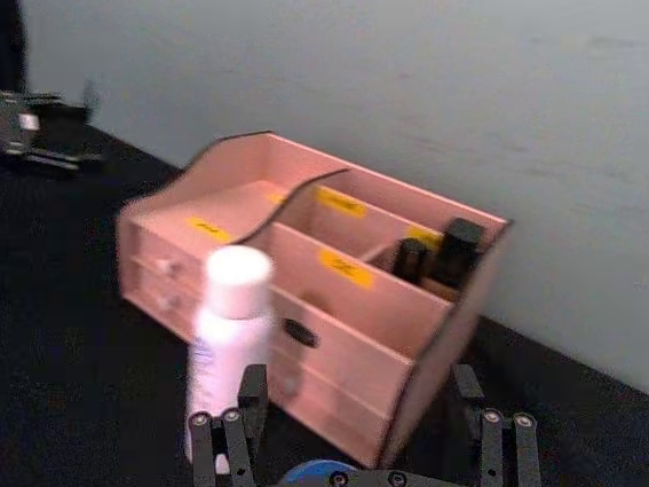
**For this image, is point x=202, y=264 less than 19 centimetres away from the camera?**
no

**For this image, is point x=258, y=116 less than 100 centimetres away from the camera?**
yes

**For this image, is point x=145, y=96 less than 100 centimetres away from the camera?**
yes

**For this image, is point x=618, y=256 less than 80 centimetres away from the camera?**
yes

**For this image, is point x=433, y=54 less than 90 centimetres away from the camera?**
yes

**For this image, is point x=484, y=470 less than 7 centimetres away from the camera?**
no

